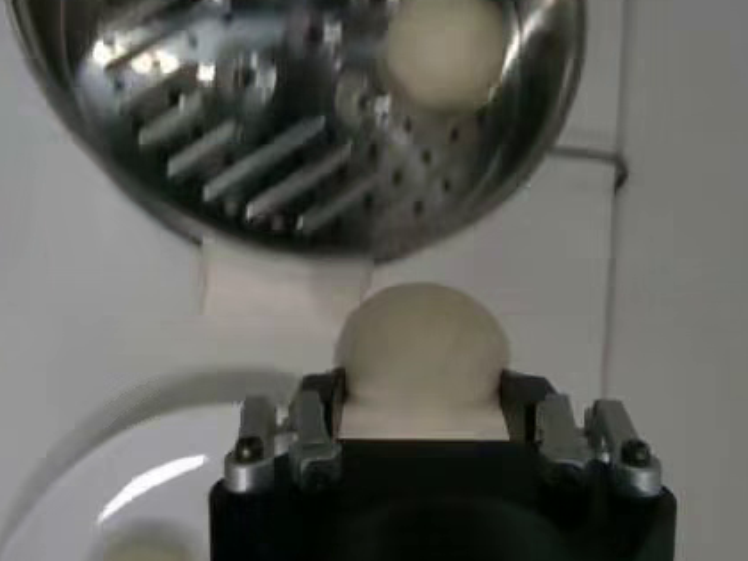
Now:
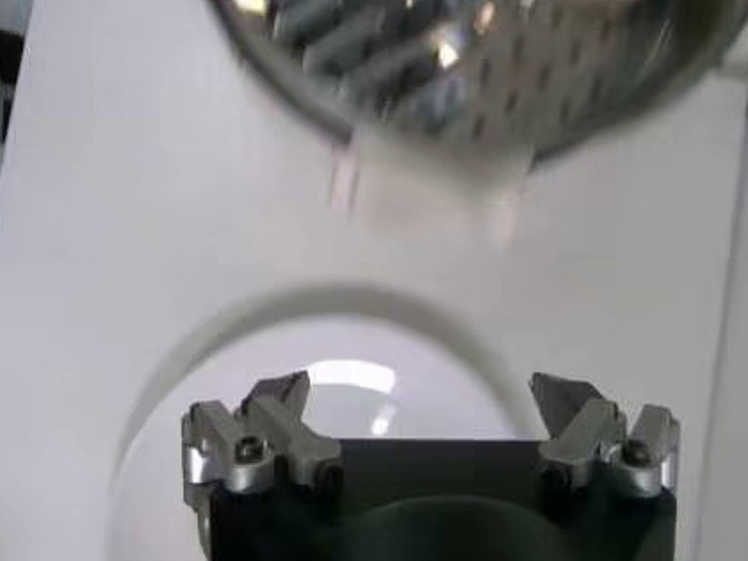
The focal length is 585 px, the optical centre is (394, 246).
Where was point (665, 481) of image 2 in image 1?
on the gripper
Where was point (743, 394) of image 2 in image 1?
hidden
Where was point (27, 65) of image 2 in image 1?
out of view
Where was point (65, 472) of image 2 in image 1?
out of view
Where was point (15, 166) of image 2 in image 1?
out of view
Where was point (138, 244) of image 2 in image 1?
[19, 345]
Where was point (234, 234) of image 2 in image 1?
[118, 330]
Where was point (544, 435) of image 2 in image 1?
hidden
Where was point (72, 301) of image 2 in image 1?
out of view
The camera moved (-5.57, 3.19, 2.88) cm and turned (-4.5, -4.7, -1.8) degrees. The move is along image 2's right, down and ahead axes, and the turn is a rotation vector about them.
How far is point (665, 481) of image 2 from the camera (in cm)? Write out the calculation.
Same point in image 1: it moves with the camera, so can't triangulate
Depth by eye ≈ 15.2 cm
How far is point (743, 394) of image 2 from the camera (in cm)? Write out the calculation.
Same point in image 1: hidden, so can't triangulate
Depth by eye ≈ 50.6 cm
